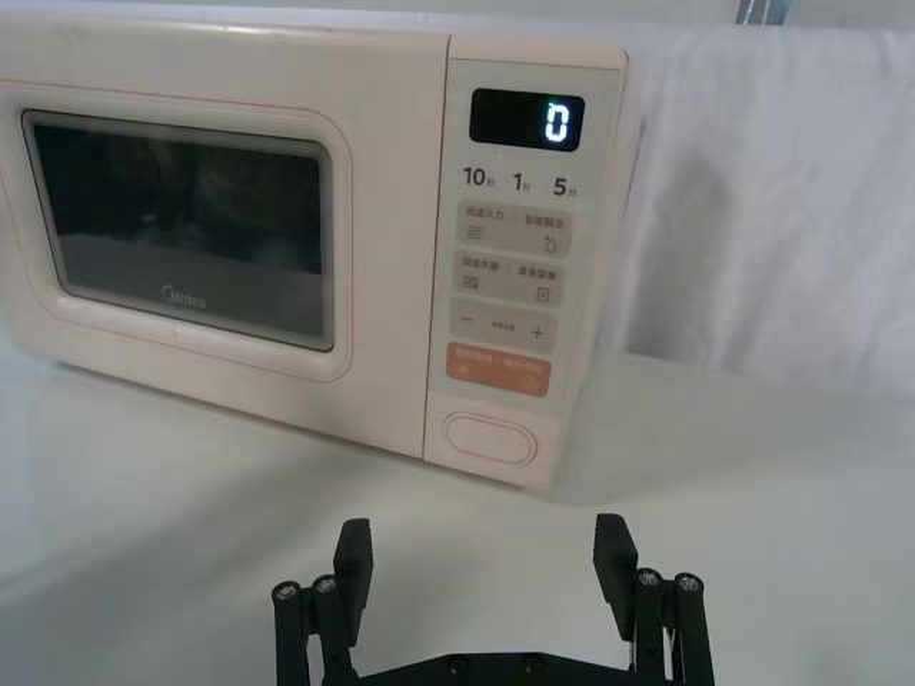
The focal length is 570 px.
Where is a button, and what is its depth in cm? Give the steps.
Location: (493, 439)
Edge pixels: (443, 427), (535, 449)
Span in the image = √((535 - 443)² + (449 - 427)²) = 95 px
Physical span ≈ 5.6 cm
Depth = focal length · physical span / span in the image = 570 · 5.6 / 95 = 33.6 cm
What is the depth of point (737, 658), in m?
0.263
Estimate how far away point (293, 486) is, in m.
0.345
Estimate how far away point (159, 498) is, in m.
0.326
